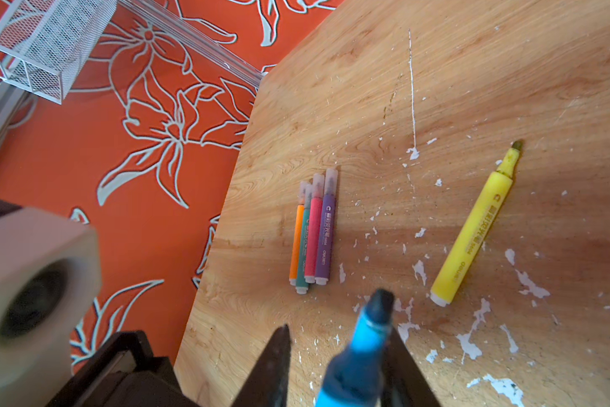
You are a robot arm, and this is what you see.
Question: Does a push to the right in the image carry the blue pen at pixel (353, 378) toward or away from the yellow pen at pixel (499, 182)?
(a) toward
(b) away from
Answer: (a) toward

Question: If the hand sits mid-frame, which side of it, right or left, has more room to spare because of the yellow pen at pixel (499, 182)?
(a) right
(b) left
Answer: (b) left

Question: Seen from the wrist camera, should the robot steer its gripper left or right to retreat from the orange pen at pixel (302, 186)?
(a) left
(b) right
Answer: (b) right

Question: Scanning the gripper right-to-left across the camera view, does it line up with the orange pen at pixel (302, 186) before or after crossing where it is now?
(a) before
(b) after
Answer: (b) after

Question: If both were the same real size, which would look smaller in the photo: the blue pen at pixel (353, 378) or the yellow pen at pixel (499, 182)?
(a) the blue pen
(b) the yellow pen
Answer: (b) the yellow pen

